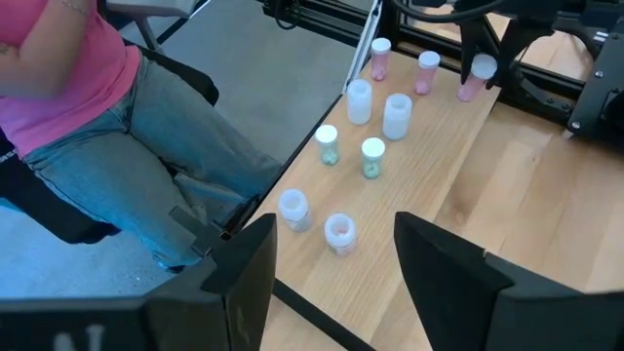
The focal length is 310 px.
1. To place a cup beside the small bottle at [484, 67] on the side away from the white-topped bottle at [341, 234], should it go right or left of the small bottle at [484, 67] in the image?
[a] right
[b] left
[a]
2. If this photo were turned upside down, which would then appear higher in it: the white-topped bottle at [341, 234] or the small bottle at [484, 67]?
[a] the white-topped bottle
[b] the small bottle
[a]
3. From the camera's view, which of left or right makes the statement 'the white-topped bottle at [341, 234] lies to the ___ of the small bottle at [484, 67]' untrue?
[a] left
[b] right
[b]
